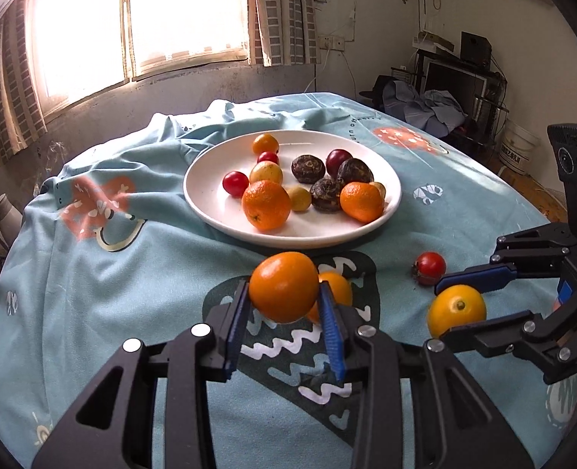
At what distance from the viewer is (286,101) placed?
58.0cm

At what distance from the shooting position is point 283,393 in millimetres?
127

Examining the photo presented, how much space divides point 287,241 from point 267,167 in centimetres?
10.9

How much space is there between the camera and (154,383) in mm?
62

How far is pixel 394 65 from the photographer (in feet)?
3.633

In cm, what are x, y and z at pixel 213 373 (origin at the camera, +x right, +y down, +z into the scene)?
(-2.5, 4.6, 6.5)

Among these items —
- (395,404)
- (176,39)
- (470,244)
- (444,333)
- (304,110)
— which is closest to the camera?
(395,404)

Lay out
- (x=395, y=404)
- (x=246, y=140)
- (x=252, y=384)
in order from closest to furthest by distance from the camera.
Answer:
(x=395, y=404)
(x=252, y=384)
(x=246, y=140)

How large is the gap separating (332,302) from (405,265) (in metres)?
0.125

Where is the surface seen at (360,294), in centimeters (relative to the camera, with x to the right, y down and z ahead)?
(6.0, 5.0, 18.5)

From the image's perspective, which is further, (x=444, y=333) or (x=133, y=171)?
(x=133, y=171)

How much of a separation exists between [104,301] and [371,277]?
0.242 meters

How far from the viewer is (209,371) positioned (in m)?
0.065

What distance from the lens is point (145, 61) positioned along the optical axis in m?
0.640

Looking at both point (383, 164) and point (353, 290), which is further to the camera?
point (383, 164)

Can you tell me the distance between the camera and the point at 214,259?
193 mm

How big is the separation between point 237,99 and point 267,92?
0.159m

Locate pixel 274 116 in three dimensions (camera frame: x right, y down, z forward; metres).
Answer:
(-0.028, -0.234, 0.423)

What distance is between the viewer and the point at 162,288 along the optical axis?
0.179 meters

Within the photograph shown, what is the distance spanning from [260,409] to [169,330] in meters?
0.089

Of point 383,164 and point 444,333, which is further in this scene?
point 383,164

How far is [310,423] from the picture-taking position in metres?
0.111

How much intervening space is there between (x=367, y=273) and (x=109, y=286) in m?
0.235
